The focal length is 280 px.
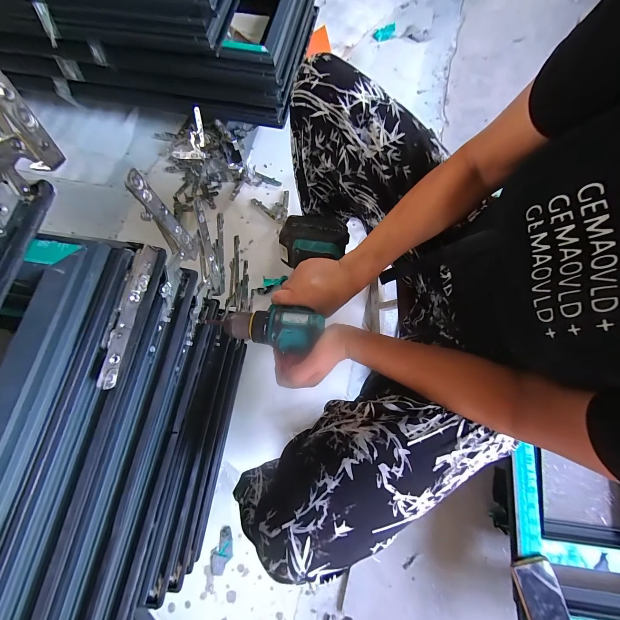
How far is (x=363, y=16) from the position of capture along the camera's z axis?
119.7 cm

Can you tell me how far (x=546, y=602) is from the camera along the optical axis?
529 mm

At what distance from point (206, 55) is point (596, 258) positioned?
958 millimetres

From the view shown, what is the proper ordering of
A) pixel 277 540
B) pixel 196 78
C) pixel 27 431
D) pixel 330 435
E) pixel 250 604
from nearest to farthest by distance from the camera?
pixel 27 431 < pixel 277 540 < pixel 330 435 < pixel 250 604 < pixel 196 78

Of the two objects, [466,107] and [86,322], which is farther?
[466,107]

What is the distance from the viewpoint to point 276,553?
250mm

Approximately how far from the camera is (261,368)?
784 mm

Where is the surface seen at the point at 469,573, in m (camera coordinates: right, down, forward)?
(0.373, 0.615, 0.645)

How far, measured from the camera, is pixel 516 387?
284 millimetres

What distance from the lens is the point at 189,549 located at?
0.53 m

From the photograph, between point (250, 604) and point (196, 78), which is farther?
point (196, 78)

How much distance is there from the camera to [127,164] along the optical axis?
3.421 feet

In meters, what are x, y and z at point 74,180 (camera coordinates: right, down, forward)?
(-0.858, -0.472, 1.008)

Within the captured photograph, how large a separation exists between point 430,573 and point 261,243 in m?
0.97

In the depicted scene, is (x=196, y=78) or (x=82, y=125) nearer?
(x=196, y=78)

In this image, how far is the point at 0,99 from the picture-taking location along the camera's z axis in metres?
0.21

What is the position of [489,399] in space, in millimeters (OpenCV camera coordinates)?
(190, 95, 294)

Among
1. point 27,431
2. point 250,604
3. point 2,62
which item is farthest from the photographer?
point 2,62

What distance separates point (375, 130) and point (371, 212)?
0.404ft

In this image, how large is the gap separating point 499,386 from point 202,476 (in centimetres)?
51.8

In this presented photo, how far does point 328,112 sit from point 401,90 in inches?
43.02

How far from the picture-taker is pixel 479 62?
1123 mm

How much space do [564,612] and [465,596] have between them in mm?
191
